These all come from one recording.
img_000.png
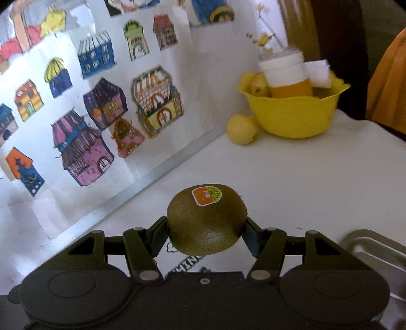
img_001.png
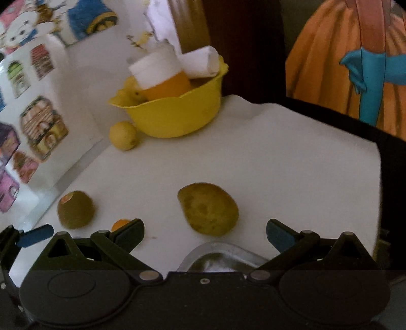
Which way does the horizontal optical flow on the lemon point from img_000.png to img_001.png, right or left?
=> Left
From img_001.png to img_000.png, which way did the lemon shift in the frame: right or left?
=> Right
